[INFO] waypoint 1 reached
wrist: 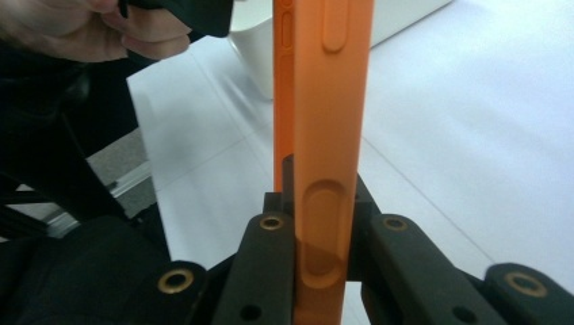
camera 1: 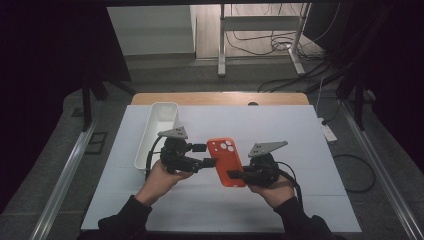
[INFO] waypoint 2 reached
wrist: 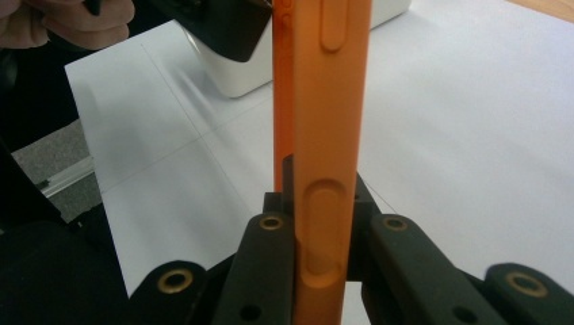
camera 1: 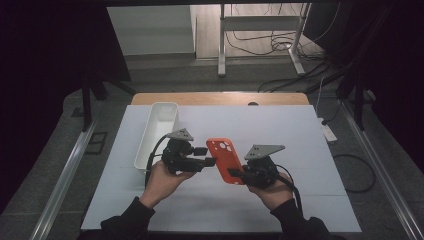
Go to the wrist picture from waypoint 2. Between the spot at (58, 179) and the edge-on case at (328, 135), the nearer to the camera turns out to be the edge-on case at (328, 135).
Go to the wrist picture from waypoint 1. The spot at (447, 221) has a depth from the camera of 8 in.
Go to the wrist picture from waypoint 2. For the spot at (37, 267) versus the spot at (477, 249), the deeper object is the spot at (37, 267).
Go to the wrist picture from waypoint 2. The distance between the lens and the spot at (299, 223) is 3 in.
